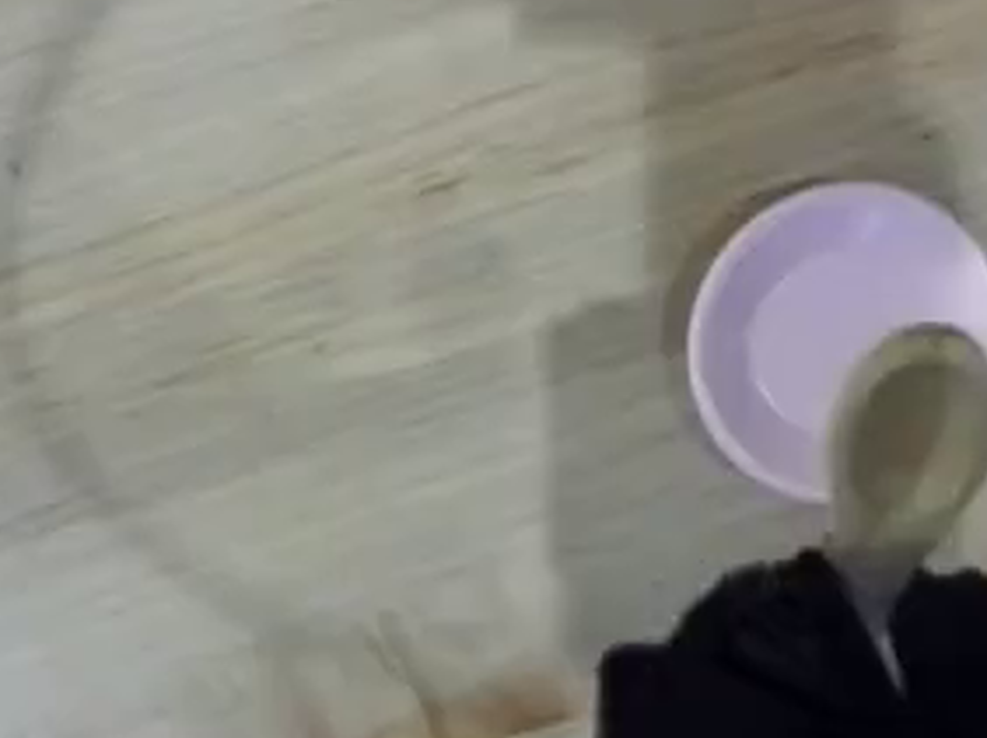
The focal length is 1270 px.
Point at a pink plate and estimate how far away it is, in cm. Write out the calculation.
Pixel: (855, 264)
Opposite edges: (705, 424), (961, 228)
Apparent span = √((961 − 705)² + (424 − 228)²) = 322 px
Real span ≈ 7.8 cm
Distance = focal length × real span / apparent span = 1270 × 7.8 / 322 = 30.8 cm
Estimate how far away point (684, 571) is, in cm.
34.2
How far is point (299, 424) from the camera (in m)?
0.327
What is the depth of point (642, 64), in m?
0.308
